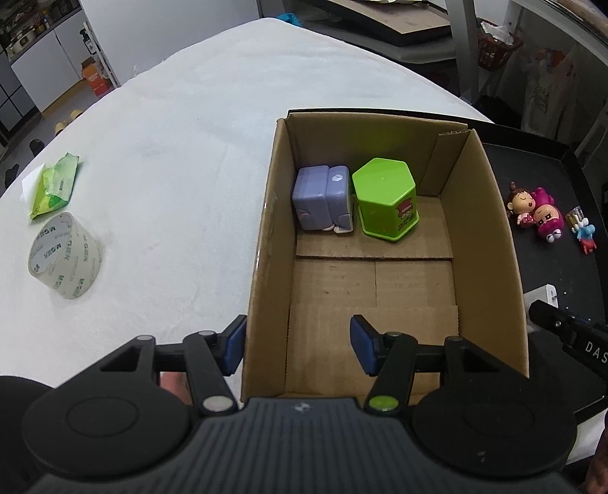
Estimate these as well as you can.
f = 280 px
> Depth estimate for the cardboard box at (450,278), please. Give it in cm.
21.8
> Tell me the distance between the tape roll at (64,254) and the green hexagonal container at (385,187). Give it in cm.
30.2
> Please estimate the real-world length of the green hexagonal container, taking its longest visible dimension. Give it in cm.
7.0
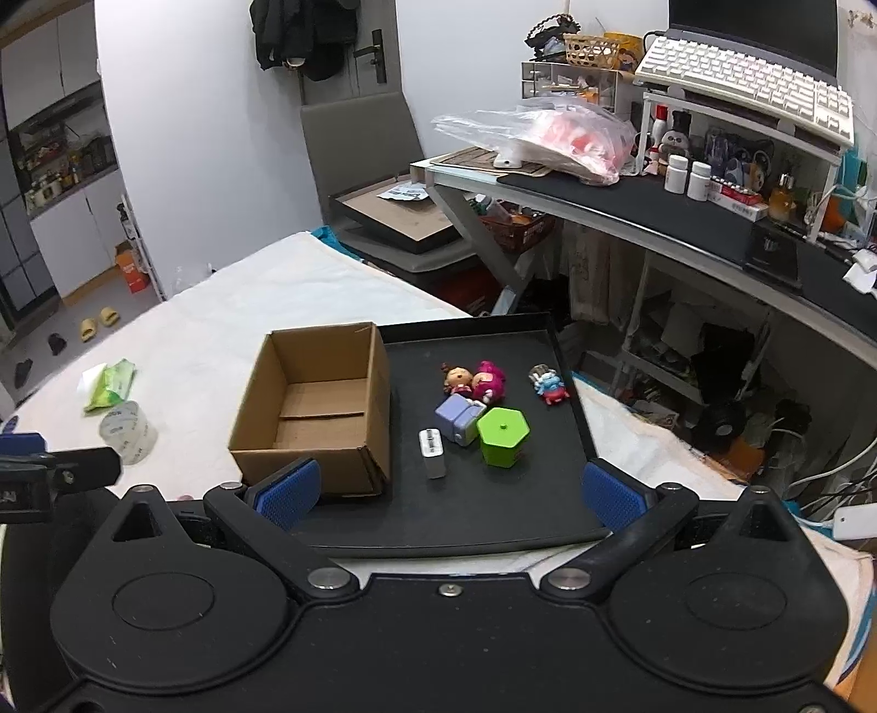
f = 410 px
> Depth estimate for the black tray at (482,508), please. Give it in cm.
41.6
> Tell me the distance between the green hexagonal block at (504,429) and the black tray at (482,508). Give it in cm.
8.9
